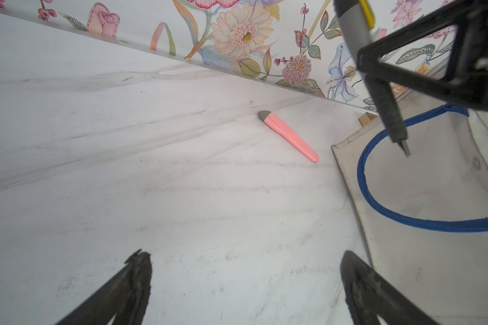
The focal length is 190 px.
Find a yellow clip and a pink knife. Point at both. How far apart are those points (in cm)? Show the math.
Yellow clip: pixel (367, 11), depth ≈ 14.5 cm
Pink knife: pixel (270, 118), depth ≈ 40.0 cm
Offset across the image ≈ 5.4 cm
Depth offset = 40.0 - 14.5 = 25.5 cm
Distance = sqrt(offset across the image^2 + depth offset^2) = sqrt(5.4^2 + 25.5^2) = 26.1 cm
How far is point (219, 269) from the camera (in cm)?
23.2
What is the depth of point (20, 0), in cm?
31.0
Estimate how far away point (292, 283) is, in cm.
25.9
